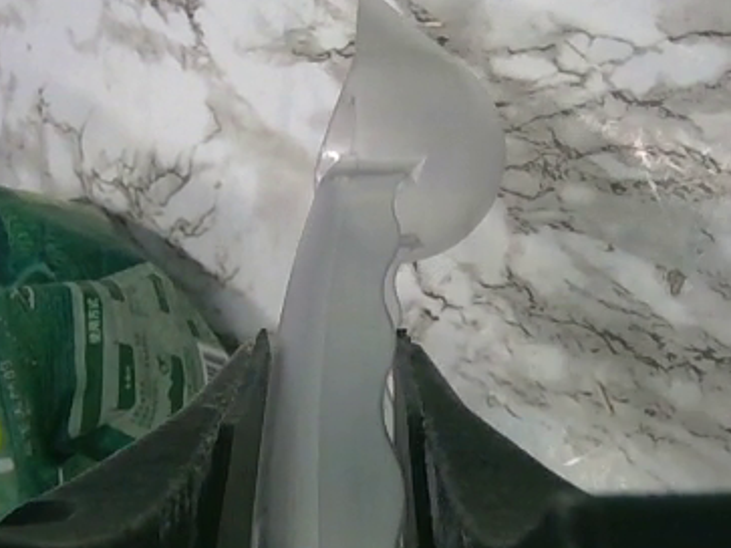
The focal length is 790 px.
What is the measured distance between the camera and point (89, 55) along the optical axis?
1.374 feet

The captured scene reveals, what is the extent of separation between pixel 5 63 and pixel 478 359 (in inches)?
14.42

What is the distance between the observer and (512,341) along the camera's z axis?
256mm

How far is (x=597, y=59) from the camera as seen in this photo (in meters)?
0.244

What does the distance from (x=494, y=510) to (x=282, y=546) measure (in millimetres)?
56

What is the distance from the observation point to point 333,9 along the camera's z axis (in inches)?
12.30

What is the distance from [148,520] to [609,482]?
0.191m

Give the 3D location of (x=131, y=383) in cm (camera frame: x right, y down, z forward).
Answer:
(-7.8, 3.6, 26.4)

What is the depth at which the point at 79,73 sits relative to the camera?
0.423 metres

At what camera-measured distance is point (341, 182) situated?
0.163 m

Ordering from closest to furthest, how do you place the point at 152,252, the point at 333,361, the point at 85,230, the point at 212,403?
the point at 212,403, the point at 333,361, the point at 85,230, the point at 152,252

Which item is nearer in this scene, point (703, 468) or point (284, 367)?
point (284, 367)

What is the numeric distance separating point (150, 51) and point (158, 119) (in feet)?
0.121

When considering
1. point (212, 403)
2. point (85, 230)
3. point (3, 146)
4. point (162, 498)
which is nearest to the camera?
point (162, 498)

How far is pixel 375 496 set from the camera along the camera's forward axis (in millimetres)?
127

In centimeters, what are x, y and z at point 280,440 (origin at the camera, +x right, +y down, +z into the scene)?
(-1.4, 2.8, 13.3)

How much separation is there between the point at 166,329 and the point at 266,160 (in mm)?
87

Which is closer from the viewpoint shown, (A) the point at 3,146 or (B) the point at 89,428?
(B) the point at 89,428

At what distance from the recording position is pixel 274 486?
128 millimetres

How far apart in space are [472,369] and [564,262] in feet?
0.157

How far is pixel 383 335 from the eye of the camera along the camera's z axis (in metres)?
0.145

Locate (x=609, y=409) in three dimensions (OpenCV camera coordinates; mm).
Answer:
(73, 40, 236)

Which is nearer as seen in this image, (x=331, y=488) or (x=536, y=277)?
(x=331, y=488)
